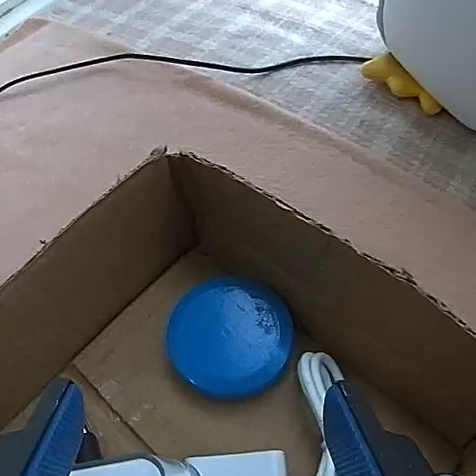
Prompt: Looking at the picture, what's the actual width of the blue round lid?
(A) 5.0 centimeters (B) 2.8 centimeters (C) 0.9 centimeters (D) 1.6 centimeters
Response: A

